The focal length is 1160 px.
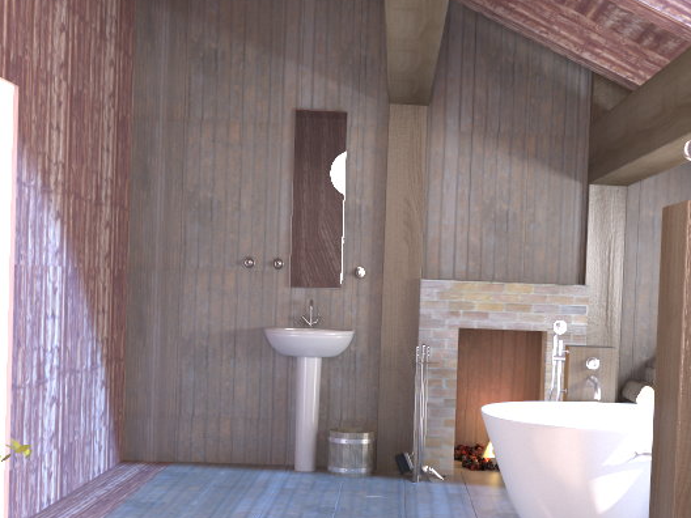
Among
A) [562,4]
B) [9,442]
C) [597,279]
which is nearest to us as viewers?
[9,442]

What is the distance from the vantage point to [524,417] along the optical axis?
20.1 ft

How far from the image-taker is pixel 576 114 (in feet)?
25.8

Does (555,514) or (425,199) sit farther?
(425,199)

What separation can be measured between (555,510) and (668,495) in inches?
115

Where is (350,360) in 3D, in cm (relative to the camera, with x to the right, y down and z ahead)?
(3, 69, 789)

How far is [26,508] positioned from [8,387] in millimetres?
695

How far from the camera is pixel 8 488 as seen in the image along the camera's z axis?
18.8ft

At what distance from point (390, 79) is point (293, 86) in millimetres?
1231

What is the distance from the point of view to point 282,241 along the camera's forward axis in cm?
793

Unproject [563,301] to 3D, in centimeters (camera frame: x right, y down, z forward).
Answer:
(145, 28, 763)

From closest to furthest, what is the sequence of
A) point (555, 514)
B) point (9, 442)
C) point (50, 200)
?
point (555, 514)
point (9, 442)
point (50, 200)

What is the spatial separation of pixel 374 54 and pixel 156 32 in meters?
1.47

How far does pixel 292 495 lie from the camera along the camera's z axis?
6.80m

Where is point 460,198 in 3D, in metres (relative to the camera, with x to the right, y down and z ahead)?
(0.78, -0.41, 7.88)

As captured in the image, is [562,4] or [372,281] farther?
[372,281]

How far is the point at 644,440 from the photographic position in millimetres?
5096

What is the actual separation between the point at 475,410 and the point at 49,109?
14.0 ft

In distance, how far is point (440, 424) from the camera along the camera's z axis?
25.1 feet

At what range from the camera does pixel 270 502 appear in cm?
655

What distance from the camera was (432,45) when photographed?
581 cm

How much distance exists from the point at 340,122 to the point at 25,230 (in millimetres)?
2643

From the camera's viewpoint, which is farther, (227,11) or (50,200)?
(227,11)
